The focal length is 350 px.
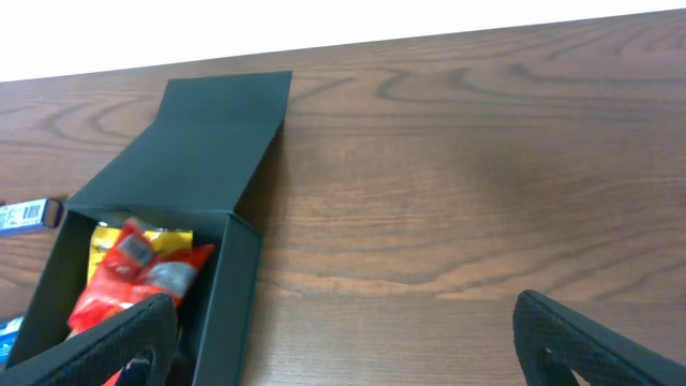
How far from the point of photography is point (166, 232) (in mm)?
404

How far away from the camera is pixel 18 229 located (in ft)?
1.502

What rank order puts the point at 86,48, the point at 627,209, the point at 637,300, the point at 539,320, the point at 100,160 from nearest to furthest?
the point at 539,320 < the point at 637,300 < the point at 627,209 < the point at 100,160 < the point at 86,48

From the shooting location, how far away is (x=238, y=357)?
0.349m

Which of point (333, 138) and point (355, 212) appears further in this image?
point (333, 138)

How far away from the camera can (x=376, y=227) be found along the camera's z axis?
15.22 inches

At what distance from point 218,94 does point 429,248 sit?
366 millimetres

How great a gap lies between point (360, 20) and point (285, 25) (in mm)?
108

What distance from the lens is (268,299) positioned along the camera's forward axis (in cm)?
37.6

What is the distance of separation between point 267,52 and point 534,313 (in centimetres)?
53.2

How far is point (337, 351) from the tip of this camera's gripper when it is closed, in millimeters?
278

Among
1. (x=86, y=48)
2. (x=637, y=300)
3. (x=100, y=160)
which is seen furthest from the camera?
(x=86, y=48)

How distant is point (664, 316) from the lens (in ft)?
1.008

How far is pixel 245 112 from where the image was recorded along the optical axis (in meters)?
0.483

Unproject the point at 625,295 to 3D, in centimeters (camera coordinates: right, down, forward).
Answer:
(26.4, 9.6, 31.9)

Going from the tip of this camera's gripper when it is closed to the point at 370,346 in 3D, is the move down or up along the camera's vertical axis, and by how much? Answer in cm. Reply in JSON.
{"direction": "down", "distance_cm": 11.8}

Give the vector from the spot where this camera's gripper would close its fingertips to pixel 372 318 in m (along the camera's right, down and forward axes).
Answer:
(0.033, 0.094, 0.255)

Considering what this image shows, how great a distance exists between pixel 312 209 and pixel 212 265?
132 millimetres

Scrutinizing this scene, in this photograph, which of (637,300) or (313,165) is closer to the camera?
(637,300)

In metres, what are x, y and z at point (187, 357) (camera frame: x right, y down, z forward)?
(-0.161, 0.176, 0.364)

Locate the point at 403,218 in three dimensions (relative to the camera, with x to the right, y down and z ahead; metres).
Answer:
(0.071, 0.030, 0.386)

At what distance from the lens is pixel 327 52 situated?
1.655ft

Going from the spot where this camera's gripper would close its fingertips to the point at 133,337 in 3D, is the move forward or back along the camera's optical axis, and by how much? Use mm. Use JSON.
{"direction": "back", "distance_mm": 19}

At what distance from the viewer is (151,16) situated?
496mm

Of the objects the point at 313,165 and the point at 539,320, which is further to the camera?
the point at 313,165

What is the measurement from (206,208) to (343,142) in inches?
7.28

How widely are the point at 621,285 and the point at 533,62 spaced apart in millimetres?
277
